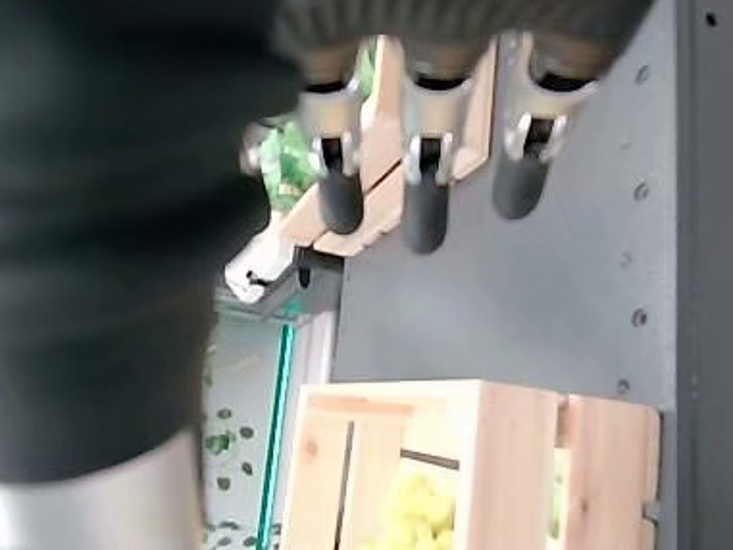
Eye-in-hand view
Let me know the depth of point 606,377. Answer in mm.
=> Looks like 374 millimetres.
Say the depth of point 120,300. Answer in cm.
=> Close to 5.7 centimetres.
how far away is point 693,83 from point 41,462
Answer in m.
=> 0.418 metres
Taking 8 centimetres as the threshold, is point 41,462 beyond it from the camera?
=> no
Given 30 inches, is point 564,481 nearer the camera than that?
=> yes
